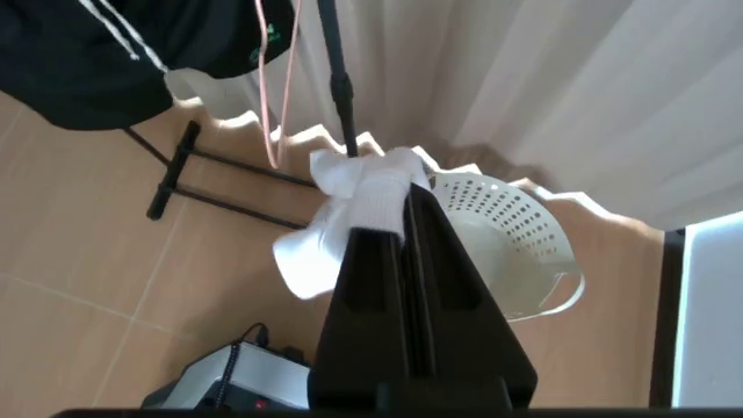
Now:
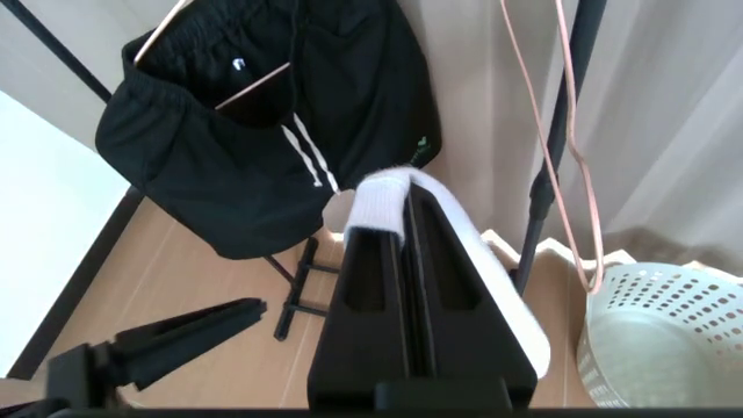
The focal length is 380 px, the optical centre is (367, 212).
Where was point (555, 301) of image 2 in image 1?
hidden
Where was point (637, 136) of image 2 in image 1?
[473, 56]
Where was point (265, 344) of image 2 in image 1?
[138, 222]
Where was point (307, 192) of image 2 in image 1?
[125, 65]
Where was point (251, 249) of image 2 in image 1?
[81, 118]
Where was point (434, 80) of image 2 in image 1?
out of view
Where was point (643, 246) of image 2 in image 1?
[488, 162]
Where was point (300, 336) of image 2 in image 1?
[174, 217]
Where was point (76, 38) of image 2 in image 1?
out of view
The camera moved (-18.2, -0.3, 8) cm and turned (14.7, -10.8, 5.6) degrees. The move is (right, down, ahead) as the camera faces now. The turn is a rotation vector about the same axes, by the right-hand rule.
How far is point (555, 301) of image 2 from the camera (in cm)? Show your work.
In image 1: hidden, so can't triangulate
Depth ~ 123.8 cm
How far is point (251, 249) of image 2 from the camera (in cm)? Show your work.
In image 1: (81, 118)
Lens distortion: small
Without the rotation = (81, 118) rotated by (-14.7, 10.8, -5.6) degrees = (182, 243)
Shift in x = 182 - 251 = -69 px
Pixels from centre = 182 - 367 = -185 px
Depth = (focal length * move right - pixels from centre * move ahead) / shift = (380 * (-18.2) - (-185) * 8) / (-69) = (-6916 - (-1480)) / (-69) = -5436 / (-69) = 78.8 cm
